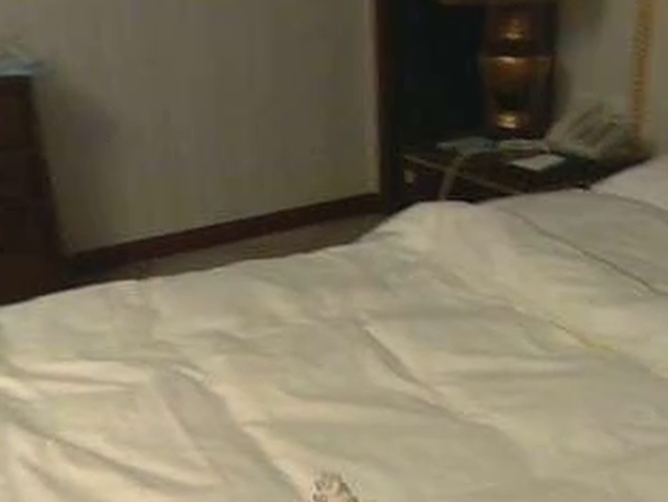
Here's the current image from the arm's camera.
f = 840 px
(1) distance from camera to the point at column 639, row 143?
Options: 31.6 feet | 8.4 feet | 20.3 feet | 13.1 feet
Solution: 8.4 feet
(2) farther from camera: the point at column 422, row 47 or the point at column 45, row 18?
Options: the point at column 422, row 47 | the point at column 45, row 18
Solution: the point at column 422, row 47
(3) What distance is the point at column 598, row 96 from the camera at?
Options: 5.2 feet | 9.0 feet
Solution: 9.0 feet
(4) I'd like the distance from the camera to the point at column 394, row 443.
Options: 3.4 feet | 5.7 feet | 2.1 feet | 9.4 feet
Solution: 3.4 feet
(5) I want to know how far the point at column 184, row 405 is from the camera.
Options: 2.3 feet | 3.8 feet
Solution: 3.8 feet
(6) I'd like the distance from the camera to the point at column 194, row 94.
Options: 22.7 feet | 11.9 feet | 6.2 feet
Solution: 11.9 feet
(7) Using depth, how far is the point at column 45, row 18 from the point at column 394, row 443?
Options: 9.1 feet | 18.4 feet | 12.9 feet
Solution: 9.1 feet
